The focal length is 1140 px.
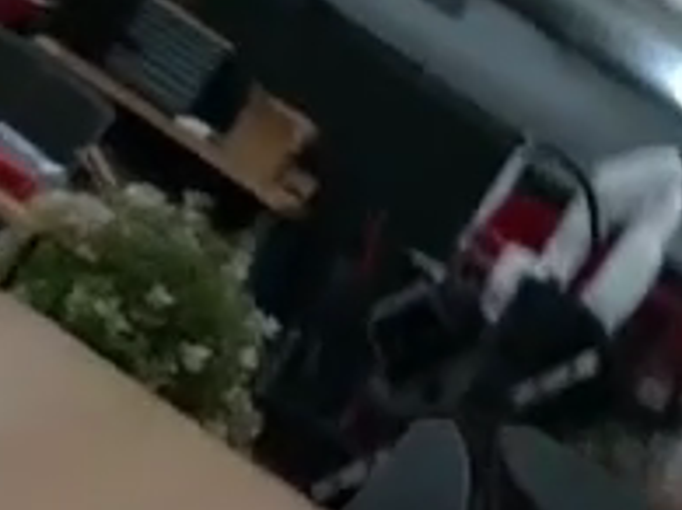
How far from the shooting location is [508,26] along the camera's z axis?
5.08m

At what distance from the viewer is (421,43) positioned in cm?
513.8

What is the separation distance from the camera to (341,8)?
5.22m

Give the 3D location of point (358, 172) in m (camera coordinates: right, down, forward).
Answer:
(0.085, -0.371, 5.173)

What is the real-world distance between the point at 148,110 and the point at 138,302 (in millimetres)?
4744

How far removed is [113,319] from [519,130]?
14.960 feet

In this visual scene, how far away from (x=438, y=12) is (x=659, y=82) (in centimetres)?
103.1

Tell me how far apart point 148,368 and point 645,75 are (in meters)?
4.61

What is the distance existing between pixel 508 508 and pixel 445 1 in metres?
5.21

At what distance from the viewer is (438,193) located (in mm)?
5107

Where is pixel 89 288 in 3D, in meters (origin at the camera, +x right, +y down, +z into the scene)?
(-0.136, 0.018, 0.620)

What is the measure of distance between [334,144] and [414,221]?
514 millimetres

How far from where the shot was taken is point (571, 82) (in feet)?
16.43

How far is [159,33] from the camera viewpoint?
5.35m

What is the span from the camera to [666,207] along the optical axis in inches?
104.00

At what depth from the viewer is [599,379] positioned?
2.020ft

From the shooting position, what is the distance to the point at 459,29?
16.793 ft

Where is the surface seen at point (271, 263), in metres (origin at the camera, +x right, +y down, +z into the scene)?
(-0.314, 0.042, 5.181)
